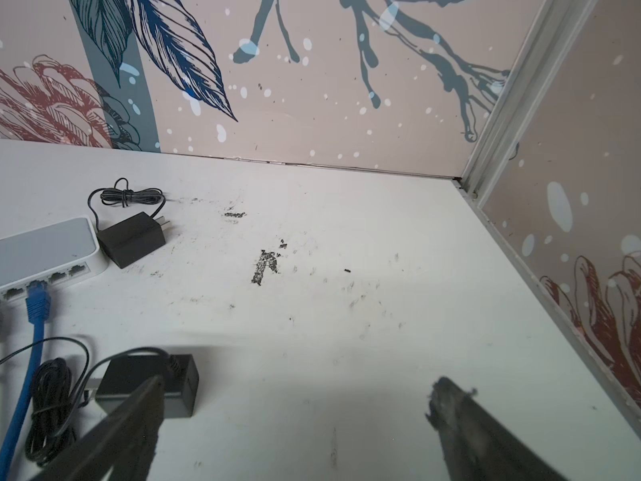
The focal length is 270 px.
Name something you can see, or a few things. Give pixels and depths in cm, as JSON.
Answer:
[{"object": "switch", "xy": [20, 253], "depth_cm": 21.8}]

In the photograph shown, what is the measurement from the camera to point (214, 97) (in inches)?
16.85

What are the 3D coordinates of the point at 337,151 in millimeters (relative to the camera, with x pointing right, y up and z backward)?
(29, 150, -486)

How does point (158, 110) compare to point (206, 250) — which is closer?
point (206, 250)

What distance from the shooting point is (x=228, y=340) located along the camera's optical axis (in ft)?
0.709

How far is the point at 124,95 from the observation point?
0.417 metres

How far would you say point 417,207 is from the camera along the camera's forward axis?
400 millimetres

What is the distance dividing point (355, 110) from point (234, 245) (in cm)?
29.9

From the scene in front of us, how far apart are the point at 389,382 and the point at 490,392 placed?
0.255 ft

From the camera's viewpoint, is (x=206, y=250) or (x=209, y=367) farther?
(x=206, y=250)

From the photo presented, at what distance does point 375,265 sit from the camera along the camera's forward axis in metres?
0.303

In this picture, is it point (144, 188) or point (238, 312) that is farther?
point (144, 188)

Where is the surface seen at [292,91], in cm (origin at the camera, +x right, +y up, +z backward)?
(-4.7, 22.5, -42.9)

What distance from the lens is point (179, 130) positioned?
1.483ft

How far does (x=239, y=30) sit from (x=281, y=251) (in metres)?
0.317

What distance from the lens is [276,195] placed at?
37.9 centimetres

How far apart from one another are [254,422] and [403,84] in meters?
0.457

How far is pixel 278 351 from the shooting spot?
0.709 feet
